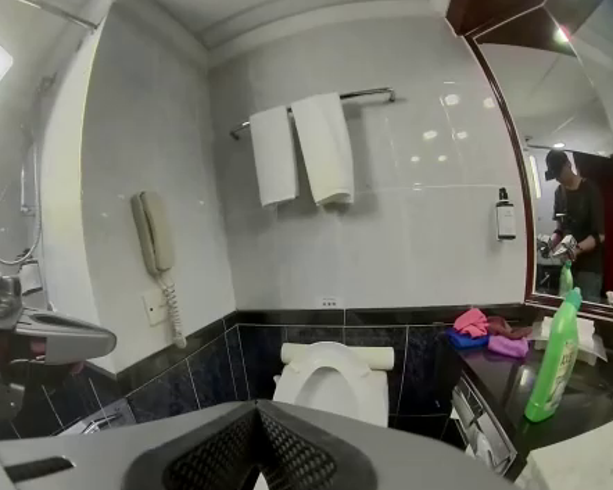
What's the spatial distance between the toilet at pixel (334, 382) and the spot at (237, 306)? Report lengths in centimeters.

approximately 51.4 cm

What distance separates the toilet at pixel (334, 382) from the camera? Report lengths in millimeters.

approximately 540 mm

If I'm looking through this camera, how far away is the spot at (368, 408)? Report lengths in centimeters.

approximately 47.1 cm

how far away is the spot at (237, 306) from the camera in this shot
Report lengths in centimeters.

approximately 84.1 cm

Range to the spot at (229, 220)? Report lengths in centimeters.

approximately 84.8 cm

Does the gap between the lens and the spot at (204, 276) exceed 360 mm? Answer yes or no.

yes

